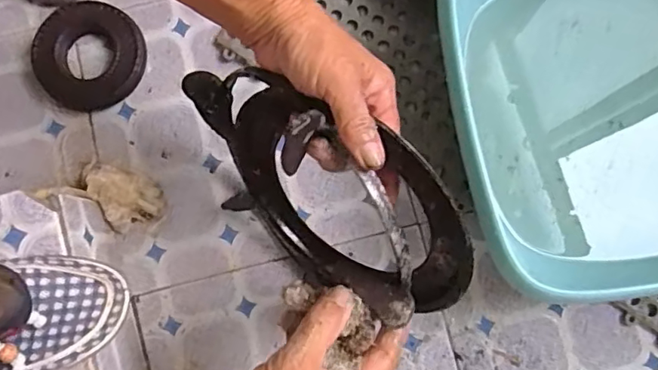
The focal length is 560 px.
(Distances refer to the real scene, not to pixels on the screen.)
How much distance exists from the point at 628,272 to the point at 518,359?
0.146 meters

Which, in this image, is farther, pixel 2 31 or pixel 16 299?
pixel 2 31

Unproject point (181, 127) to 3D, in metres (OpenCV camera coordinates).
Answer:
(-0.154, -0.059, 0.579)

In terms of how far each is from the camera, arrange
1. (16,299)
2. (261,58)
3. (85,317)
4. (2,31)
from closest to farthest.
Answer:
(16,299), (261,58), (85,317), (2,31)

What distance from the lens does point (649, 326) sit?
56.2cm

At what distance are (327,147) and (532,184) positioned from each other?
0.287 m

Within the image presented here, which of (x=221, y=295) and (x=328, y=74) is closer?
(x=328, y=74)

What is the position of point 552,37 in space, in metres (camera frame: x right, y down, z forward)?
(0.230, -0.152, 0.571)

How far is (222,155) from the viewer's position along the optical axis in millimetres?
578

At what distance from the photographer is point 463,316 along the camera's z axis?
556 mm

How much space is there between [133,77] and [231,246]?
20.0 cm

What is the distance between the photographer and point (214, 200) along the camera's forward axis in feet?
1.861

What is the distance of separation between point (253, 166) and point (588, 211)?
0.334 m

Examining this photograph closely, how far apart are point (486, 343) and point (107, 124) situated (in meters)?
0.447

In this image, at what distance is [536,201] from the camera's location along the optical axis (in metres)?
0.552

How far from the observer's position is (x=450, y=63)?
469 mm

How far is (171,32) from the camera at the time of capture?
0.590 meters

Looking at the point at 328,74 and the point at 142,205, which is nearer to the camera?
the point at 328,74

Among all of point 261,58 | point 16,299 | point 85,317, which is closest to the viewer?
point 16,299

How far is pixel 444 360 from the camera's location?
0.553m

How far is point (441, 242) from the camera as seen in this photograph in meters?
0.413

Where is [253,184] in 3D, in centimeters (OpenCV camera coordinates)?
(-6.9, 0.0, 51.0)

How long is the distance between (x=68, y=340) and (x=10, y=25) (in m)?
0.363
